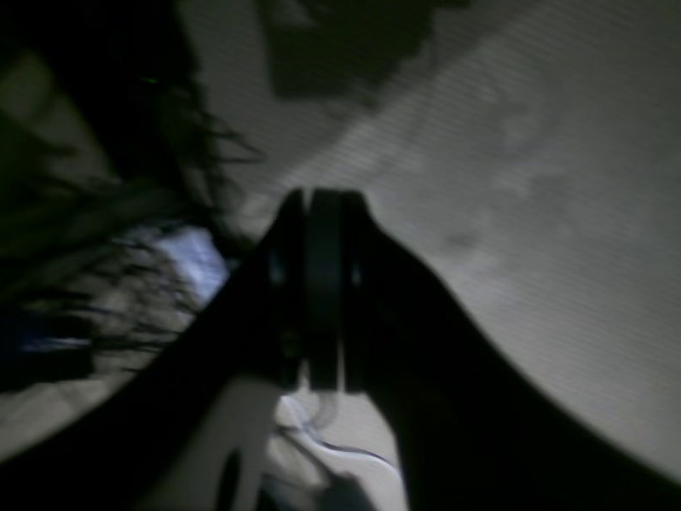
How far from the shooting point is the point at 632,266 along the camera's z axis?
15.8cm

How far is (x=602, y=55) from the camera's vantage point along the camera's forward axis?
5.50 inches

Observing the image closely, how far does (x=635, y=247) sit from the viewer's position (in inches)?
6.17

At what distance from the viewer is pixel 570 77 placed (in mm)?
141

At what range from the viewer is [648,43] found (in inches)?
5.46

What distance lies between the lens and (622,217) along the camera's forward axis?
154mm

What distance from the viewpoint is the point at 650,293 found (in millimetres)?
162
